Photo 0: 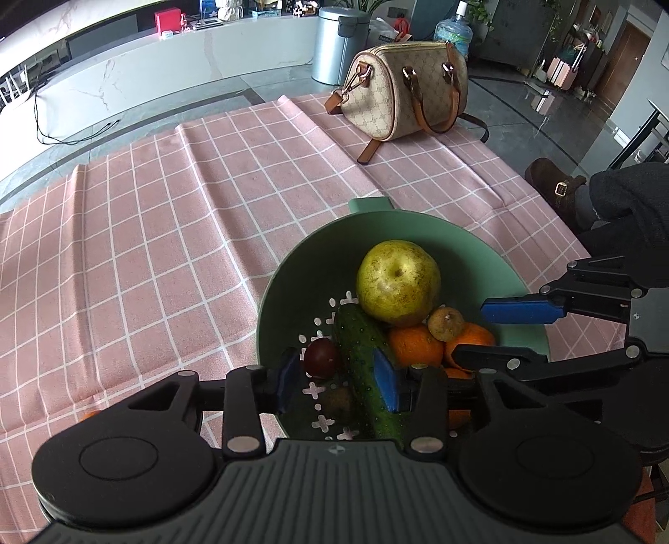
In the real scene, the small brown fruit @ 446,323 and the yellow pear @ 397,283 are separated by 0.049 metres, point to point.
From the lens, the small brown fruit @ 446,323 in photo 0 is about 0.209 metres away.
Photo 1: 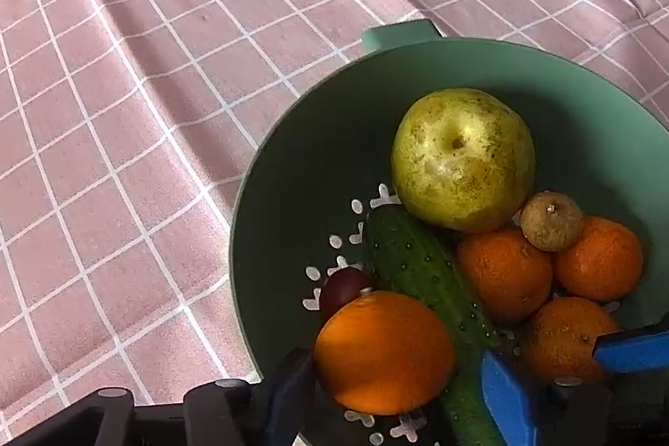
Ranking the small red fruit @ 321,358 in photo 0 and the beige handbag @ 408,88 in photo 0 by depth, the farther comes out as the beige handbag.
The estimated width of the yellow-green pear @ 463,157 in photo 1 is 0.060 metres.
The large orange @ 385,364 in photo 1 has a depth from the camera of 0.144 metres.
